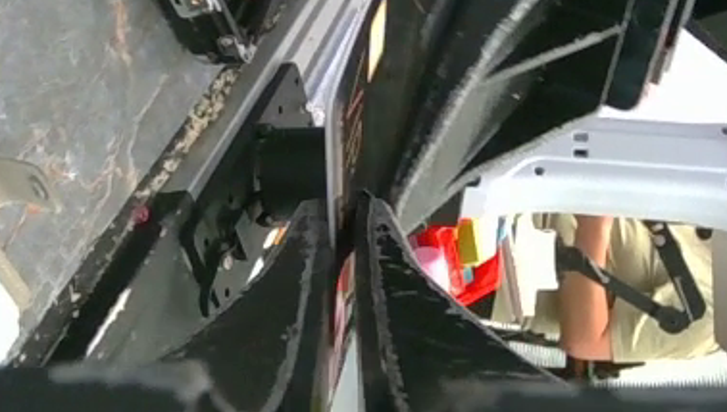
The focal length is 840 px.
The spot at [443, 16] lies at roughly 17 cm from the camera.
The spot at [364, 231] lies at roughly 12 cm from the camera.
The spot at [606, 31] lies at roughly 19 cm from the camera.
The spot at [227, 129] lies at roughly 53 cm from the camera.
The spot at [81, 237] lies at roughly 39 cm from the camera.
The spot at [135, 89] lies at roughly 43 cm from the camera.
The spot at [62, 99] appears at a camera distance of 38 cm.
